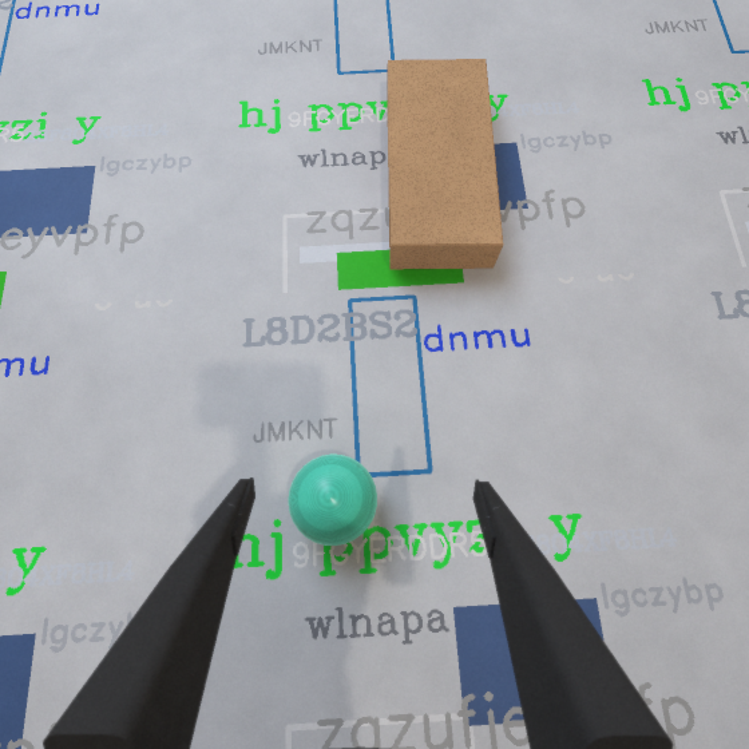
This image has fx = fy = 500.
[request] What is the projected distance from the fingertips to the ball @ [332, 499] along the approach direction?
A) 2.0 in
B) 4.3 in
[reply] A
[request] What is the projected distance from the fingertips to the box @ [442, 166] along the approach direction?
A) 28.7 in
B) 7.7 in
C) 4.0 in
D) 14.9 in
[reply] B
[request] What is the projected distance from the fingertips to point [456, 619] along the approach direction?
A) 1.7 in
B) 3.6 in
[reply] A
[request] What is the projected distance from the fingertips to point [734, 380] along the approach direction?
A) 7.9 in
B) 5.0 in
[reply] B
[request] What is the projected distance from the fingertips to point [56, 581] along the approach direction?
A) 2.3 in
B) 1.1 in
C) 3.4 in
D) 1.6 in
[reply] A
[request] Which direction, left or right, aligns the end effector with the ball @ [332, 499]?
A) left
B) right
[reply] A
